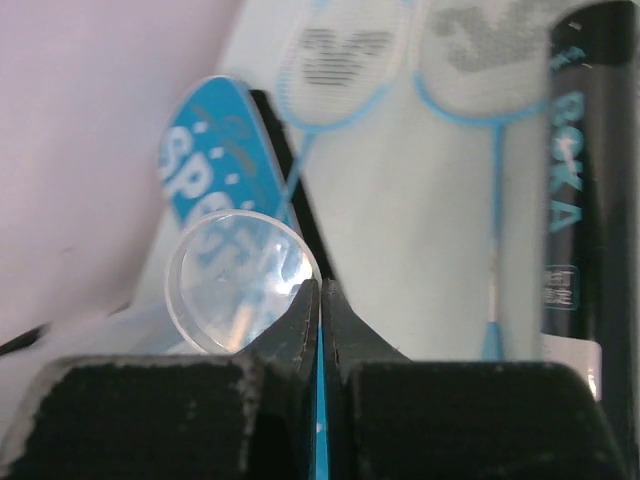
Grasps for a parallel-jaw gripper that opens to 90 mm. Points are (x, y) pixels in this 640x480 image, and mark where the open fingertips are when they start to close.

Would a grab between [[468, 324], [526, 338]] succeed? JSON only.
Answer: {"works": true}

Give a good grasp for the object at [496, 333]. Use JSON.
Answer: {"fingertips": [[465, 328], [530, 342]]}

